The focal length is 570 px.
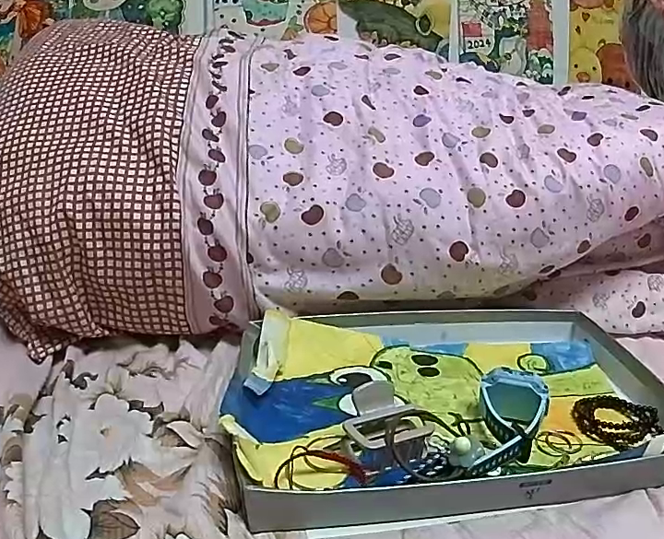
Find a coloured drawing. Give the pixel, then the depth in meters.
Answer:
(314, 358), 0.516 meters

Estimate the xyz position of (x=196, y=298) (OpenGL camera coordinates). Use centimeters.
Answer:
(-12.5, -2.4, -51.9)

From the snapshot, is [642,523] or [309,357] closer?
[642,523]

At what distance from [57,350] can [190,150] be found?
24.6 centimetres

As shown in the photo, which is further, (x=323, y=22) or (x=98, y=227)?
(x=323, y=22)

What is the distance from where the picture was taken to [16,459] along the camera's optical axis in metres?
0.34

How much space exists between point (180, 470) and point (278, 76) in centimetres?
42.4

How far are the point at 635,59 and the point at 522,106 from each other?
20.26 inches

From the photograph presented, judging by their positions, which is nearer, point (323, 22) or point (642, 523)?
point (642, 523)

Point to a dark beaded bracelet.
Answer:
(618, 418)

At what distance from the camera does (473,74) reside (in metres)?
0.67

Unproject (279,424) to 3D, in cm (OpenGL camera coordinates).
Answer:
(-4.0, -11.8, -42.2)

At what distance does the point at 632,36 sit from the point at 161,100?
833 mm

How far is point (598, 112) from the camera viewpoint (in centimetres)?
57.8

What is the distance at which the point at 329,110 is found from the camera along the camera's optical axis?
575 mm

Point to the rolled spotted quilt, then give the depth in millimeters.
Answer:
[452,183], 531 millimeters

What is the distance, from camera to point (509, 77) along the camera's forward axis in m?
0.69

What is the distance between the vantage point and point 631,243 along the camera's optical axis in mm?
615

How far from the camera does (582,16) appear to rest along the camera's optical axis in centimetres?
126.4

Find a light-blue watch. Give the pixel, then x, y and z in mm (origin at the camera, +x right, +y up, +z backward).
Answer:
(512, 404), at (140, -100, -414)

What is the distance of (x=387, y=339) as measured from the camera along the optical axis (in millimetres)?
545
